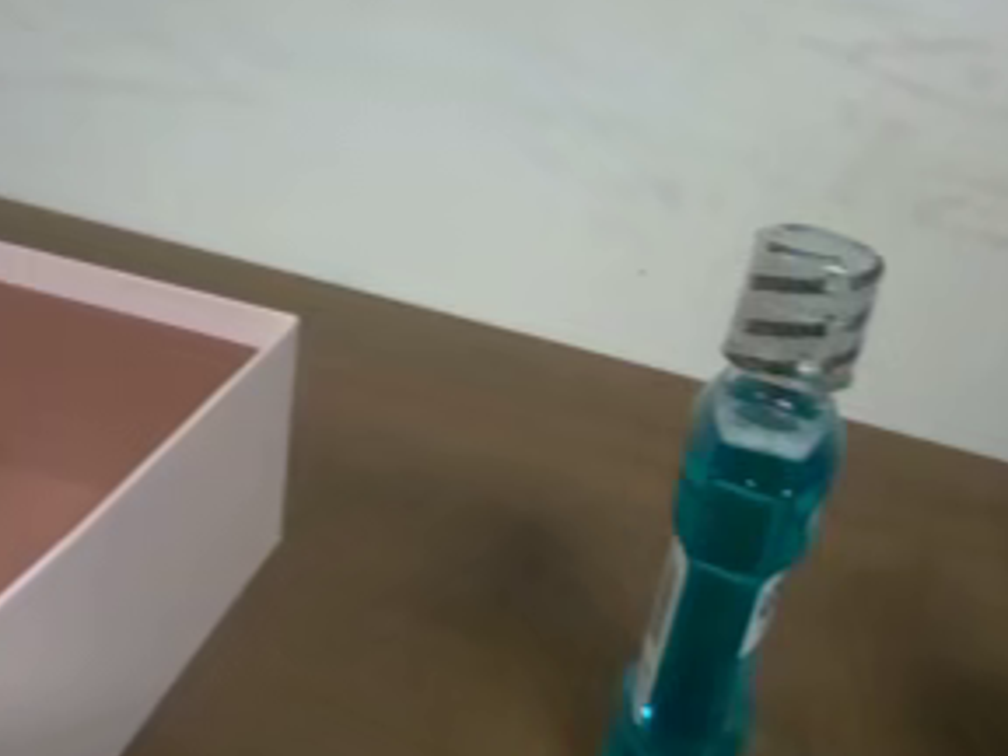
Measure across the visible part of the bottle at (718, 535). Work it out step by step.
Real size ~ 3.2 cm
Opposite edges: (672, 523), (801, 557)
Size in the image = sqrt((801 - 672)**2 + (557 - 523)**2) = 133 px
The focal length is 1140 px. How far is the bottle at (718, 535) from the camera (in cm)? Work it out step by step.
Distance = focal length * real size / size in the image = 1140 * 3.2 / 133 = 27.4 cm
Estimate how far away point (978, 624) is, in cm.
45.4
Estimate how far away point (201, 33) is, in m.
0.622
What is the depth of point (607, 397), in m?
0.587
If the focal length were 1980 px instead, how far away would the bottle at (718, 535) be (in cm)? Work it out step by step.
Distance = focal length * real size / size in the image = 1980 * 3.2 / 133 = 47.6 cm
